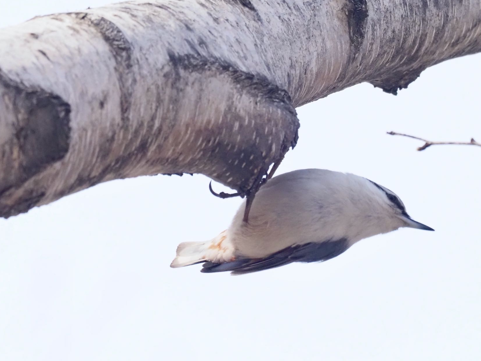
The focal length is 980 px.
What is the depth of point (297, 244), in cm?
48.9
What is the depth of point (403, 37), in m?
0.432
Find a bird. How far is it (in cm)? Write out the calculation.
Position in the image: (299, 223)
Edges: (171, 263), (397, 197)
Span in the image = √((397 - 171)² + (263 - 197)²) = 235 px
Physical span ≈ 11.8 cm
Depth = focal length · physical span / span in the image = 980 · 11.8 / 235 = 49.2 cm
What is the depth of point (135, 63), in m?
0.325
